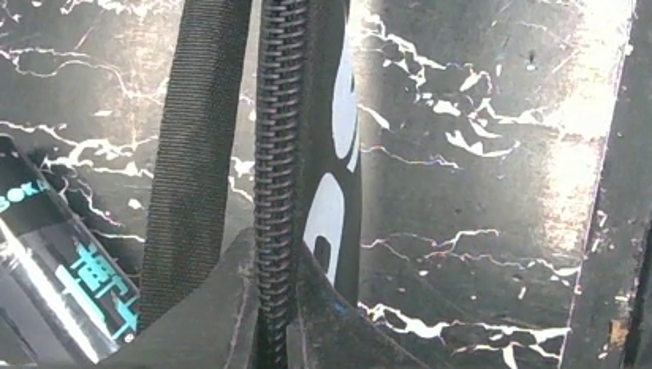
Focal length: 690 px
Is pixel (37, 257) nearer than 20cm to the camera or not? No
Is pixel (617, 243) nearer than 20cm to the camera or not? No
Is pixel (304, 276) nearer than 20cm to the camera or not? Yes
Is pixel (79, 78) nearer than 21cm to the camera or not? No
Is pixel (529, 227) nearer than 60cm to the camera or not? Yes
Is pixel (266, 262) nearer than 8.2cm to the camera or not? No
